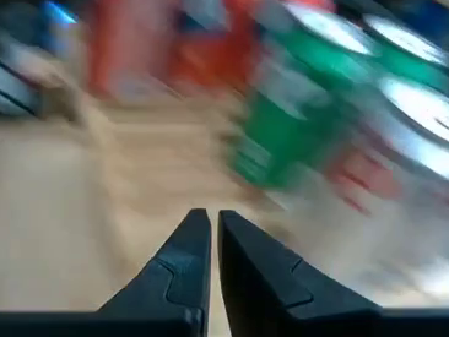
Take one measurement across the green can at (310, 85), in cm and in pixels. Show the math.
Actual size: about 12.2 cm
Edge pixels: (275, 187), (335, 16)
Size in the image = sqrt((335 - 275)^2 + (187 - 16)^2) = 181 px
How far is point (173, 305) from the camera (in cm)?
6.0
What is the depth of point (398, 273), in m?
0.275
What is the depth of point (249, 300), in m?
0.075
